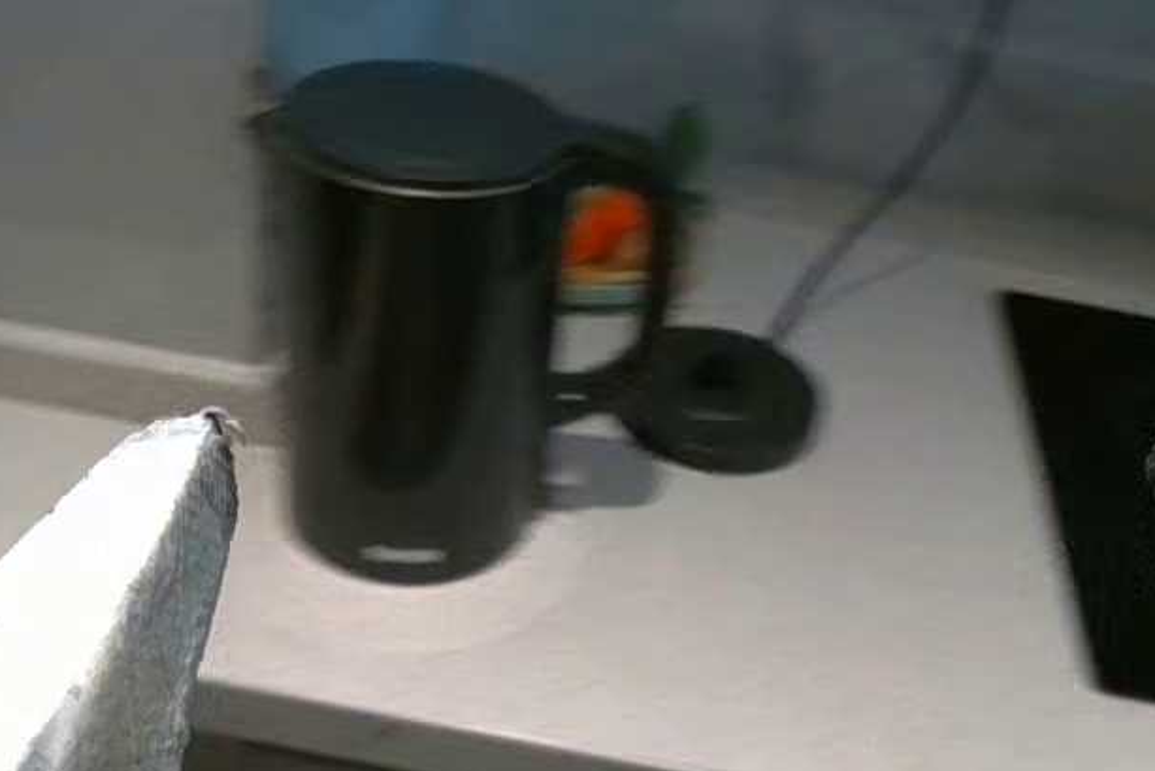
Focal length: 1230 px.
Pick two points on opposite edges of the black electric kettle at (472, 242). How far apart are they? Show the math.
Real size: about 24.2 cm
Edges: (455, 67), (504, 551)
Apparent size = sqrt((504 - 455)^2 + (551 - 67)^2) = 486 px
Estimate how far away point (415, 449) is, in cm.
58.4
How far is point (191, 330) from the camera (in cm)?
63.1
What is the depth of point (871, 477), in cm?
76.6
